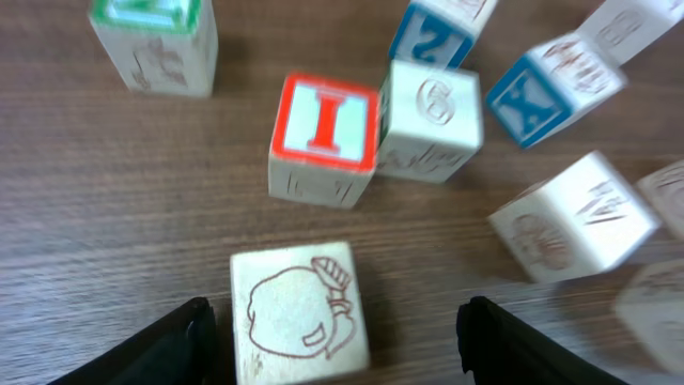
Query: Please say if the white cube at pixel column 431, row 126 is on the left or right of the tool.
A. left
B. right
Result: B.
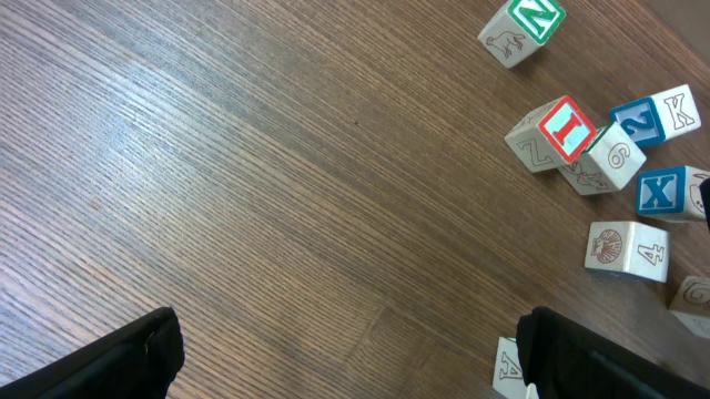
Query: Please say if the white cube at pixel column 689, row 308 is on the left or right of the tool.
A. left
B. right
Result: B.
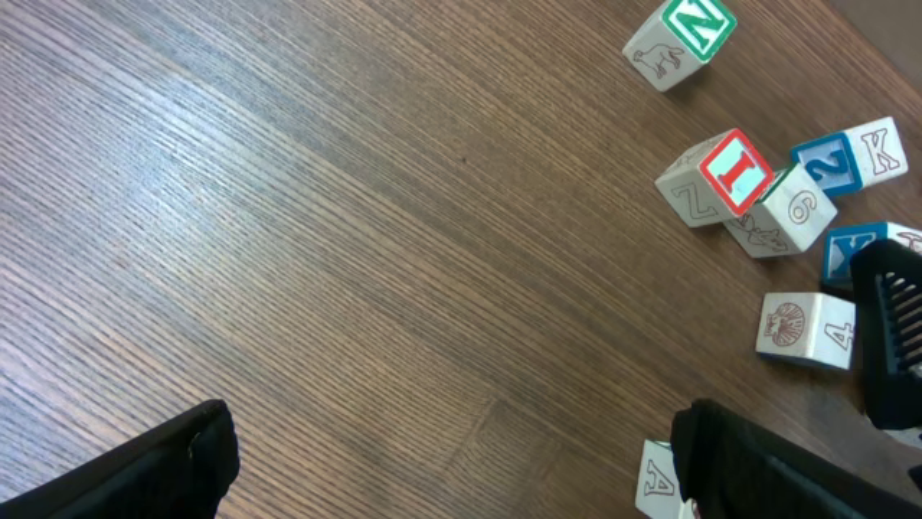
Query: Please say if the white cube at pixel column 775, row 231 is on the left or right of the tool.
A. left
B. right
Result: B.
